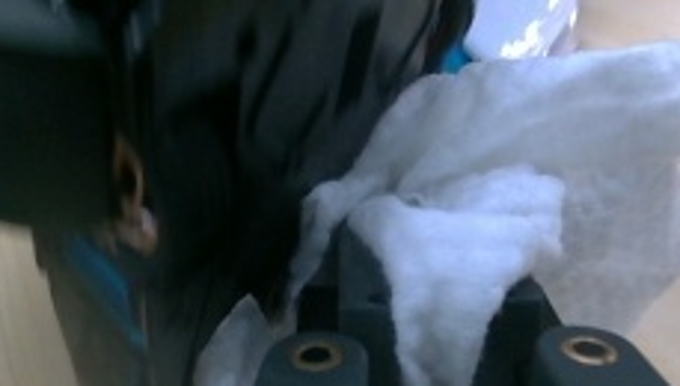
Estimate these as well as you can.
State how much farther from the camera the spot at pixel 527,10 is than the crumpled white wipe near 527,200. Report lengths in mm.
roughly 214mm

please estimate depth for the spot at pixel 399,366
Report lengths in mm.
roughly 76mm

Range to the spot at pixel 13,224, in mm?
roughly 62mm

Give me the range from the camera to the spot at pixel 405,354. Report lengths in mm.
roughly 76mm

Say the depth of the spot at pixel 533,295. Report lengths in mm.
roughly 76mm

